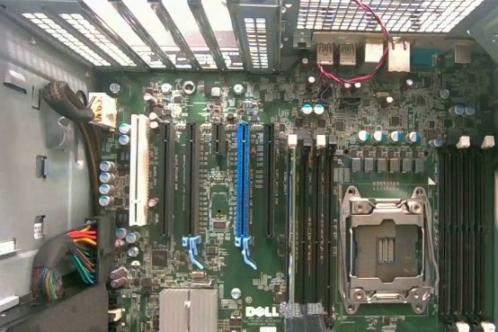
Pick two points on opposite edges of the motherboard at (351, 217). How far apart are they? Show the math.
Real size ≈ 31.1 cm
Edges: (116, 219), (492, 217)
Size in the image = √((492 - 116)² + (219 - 217)²) = 376 px
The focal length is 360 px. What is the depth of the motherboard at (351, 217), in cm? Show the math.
Depth = focal length · real size / size in the image = 360 · 31.1 / 376 = 29.8 cm
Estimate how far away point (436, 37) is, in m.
0.267
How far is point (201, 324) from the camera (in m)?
0.280
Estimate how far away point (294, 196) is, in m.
0.288
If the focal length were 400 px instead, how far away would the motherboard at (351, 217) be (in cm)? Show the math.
Depth = focal length · real size / size in the image = 400 · 31.1 / 376 = 33.1 cm
